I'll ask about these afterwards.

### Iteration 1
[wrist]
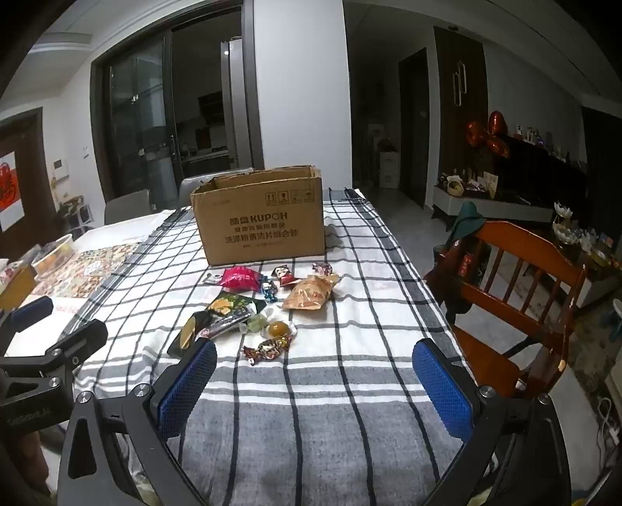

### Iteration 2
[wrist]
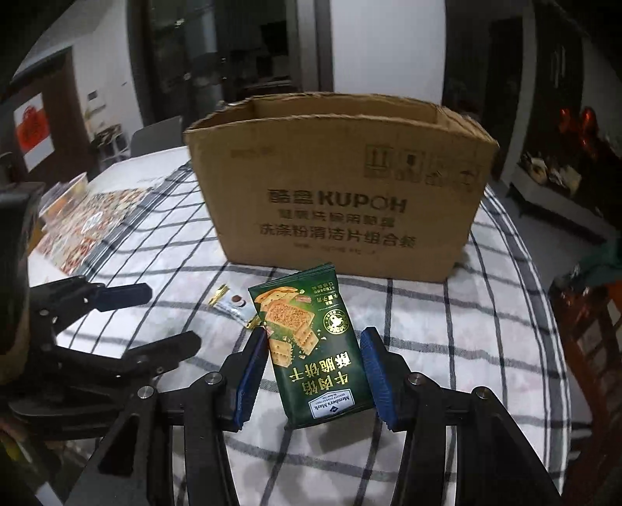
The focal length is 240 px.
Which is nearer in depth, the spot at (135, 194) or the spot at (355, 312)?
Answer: The spot at (355, 312)
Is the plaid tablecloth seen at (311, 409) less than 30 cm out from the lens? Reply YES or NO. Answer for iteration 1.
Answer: YES
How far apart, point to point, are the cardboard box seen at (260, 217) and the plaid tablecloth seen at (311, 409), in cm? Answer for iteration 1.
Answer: 31.1 cm
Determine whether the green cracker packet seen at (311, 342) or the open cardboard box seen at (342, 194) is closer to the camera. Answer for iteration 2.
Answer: The green cracker packet
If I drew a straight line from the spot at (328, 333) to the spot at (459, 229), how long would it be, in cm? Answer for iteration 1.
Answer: 41.7 cm
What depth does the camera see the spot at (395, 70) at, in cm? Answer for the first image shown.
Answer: 255.6 cm
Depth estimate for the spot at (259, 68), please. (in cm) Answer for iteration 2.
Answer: 268.7 cm
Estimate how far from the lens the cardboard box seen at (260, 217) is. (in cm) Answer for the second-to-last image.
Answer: 40.3 cm
